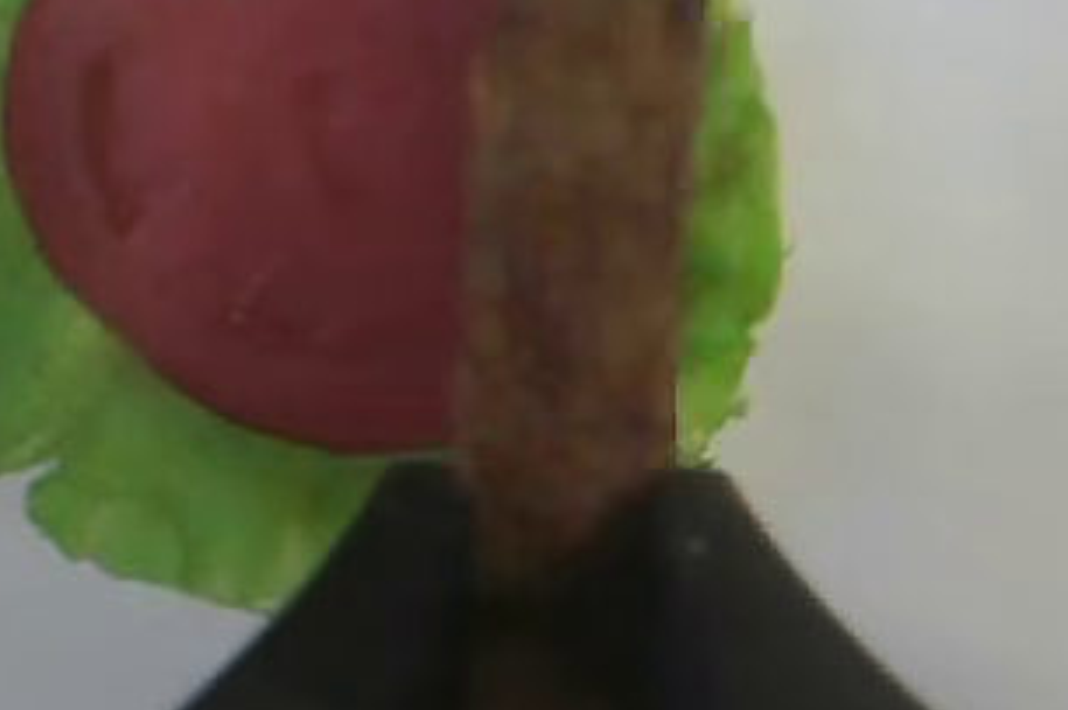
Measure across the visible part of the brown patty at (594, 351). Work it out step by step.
True size ≈ 1.4 cm
Endpoints: (463, 342), (676, 358)
Size in the image = √((676 - 463)² + (358 - 342)²) = 214 px
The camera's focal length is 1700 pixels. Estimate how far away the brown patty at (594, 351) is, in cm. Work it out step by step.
Distance from the camera = focal length × true size / size in the image = 1700 × 1.4 / 214 = 11.1 cm
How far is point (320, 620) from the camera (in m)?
0.093
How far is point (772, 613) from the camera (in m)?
0.095
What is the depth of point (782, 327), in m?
0.238
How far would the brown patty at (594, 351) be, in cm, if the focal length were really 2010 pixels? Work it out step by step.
Distance from the camera = focal length × true size / size in the image = 2010 × 1.4 / 214 = 13.1 cm
